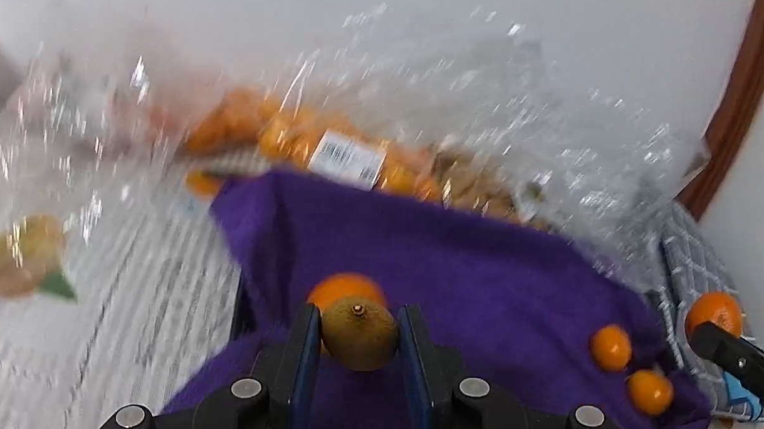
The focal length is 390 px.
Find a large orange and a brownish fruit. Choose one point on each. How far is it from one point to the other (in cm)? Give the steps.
Large orange: pixel (358, 284), depth ≈ 18.4 cm
Brownish fruit: pixel (358, 329), depth ≈ 11.0 cm
Offset across the image ≈ 0.1 cm
Depth offset = 18.4 − 11.0 = 7.4 cm
Straight-line distance = √(offset across the image² + depth offset²) = √(0.1² + 7.4²) = 7.4 cm
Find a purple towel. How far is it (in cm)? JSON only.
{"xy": [508, 295], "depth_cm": 27.4}
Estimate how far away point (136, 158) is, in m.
0.22
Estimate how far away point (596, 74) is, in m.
0.42
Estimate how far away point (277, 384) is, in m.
0.08
